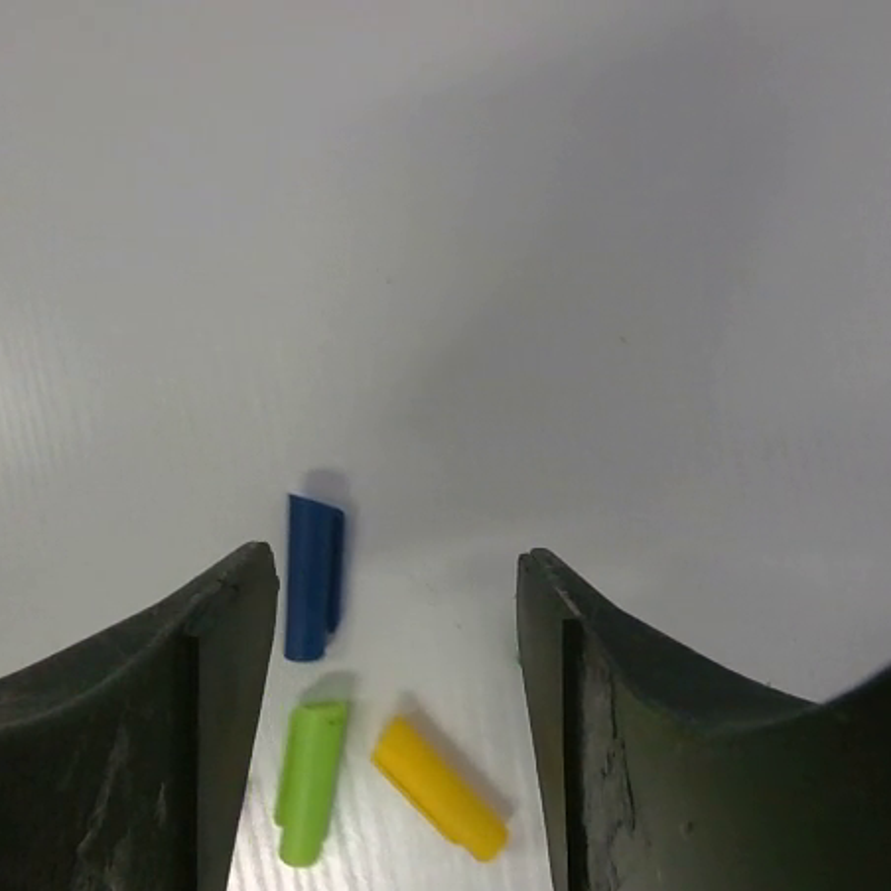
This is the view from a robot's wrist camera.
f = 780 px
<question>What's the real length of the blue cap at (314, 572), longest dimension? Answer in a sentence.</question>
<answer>It comes to about 4.1 centimeters.</answer>
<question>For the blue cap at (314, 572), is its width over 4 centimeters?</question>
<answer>nope</answer>
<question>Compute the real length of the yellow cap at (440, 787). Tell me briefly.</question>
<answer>around 4.0 centimeters</answer>
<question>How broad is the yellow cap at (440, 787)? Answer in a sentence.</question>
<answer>It's about 1.4 centimeters across.</answer>
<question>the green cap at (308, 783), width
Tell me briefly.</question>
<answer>1.5 centimeters</answer>
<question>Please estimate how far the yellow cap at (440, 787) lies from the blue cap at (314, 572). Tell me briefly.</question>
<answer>About 6.2 centimeters.</answer>
